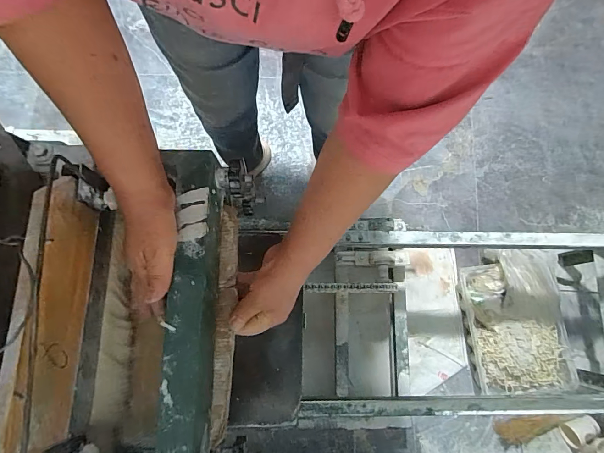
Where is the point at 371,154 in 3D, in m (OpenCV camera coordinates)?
(0.067, -0.068, 0.337)

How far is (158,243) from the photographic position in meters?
0.348

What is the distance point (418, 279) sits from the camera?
107.6 cm

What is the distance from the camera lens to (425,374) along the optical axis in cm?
99.0

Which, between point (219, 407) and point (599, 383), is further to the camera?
point (599, 383)

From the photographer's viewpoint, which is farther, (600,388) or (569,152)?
(569,152)

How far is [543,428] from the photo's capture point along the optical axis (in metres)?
0.913

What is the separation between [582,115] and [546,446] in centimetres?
106.4

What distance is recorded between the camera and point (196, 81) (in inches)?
25.15

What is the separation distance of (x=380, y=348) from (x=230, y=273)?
70.2cm

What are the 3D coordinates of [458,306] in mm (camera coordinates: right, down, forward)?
(477, 242, 1029)

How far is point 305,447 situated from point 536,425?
646 millimetres

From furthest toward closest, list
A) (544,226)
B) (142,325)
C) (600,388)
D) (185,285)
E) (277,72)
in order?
(277,72)
(544,226)
(600,388)
(142,325)
(185,285)

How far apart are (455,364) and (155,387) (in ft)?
2.871

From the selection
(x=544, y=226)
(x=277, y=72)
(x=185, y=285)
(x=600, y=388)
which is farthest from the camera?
(x=277, y=72)

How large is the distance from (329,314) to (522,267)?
22.18 inches

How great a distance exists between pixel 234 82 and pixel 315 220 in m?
0.392

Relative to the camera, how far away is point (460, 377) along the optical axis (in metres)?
0.977

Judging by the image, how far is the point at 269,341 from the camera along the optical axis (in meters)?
0.669

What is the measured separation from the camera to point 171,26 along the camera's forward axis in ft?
1.866

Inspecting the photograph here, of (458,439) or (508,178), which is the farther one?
(508,178)

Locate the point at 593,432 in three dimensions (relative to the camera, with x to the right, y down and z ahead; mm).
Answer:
(796, 563, 882)

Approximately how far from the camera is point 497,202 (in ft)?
3.606
